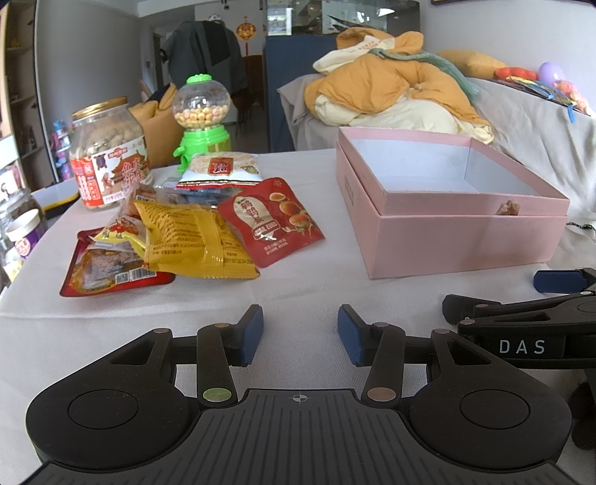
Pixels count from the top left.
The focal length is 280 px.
[request] Which is at a greater distance from the camera, pixel column 438, row 100 or pixel column 441, row 40? Format: JSON
[reply] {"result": "pixel column 441, row 40"}
[request] How far does pixel column 431, row 278 lie from the point of view of this shot? Answer in cm. Format: JSON
[reply] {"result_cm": 19.4}
[request] Check which of pixel column 485, row 334 and pixel column 195, row 100 is farther from the camera. Format: JSON
[reply] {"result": "pixel column 195, row 100"}
[request] Estimate depth: pixel column 232, row 64. Answer in cm. Format: JSON
[reply] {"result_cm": 122.9}
